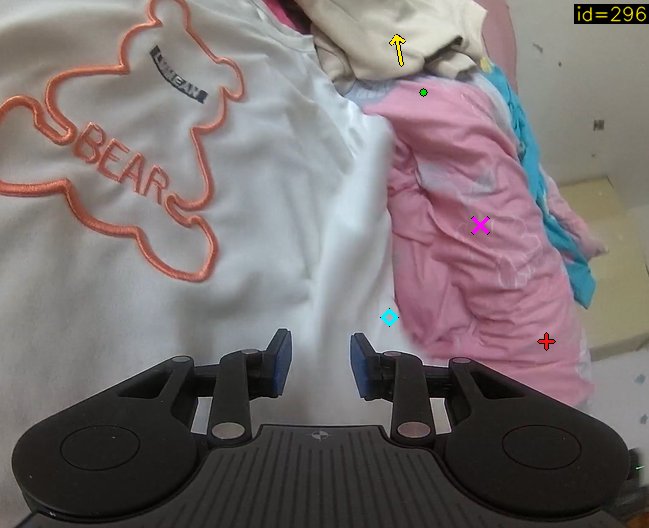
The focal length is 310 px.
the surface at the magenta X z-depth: 0.340 metres
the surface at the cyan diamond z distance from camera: 0.285 metres
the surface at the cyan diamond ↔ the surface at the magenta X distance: 0.167 metres
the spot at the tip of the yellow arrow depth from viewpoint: 0.323 metres
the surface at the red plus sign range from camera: 0.320 metres
